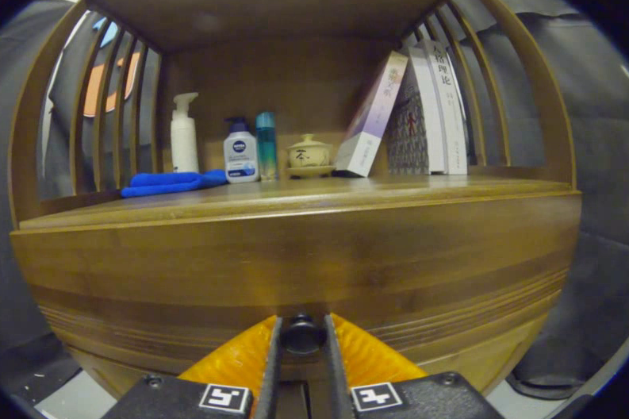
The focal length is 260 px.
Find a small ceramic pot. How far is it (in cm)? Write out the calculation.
Position in the image: (309, 152)
Endpoints: (286, 150), (331, 150)
Span in pixels = 331 − 286 = 45 px
Real span ≈ 7.2 cm
Distance from the camera = focal length × real span / span in pixels = 260 × 7.2 / 45 = 41.6 cm
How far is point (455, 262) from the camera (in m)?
0.132
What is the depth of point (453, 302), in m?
0.138
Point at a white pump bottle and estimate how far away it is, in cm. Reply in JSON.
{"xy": [182, 124], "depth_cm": 37.6}
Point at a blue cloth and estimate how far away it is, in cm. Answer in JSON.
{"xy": [151, 184], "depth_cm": 32.9}
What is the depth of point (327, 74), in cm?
43.6
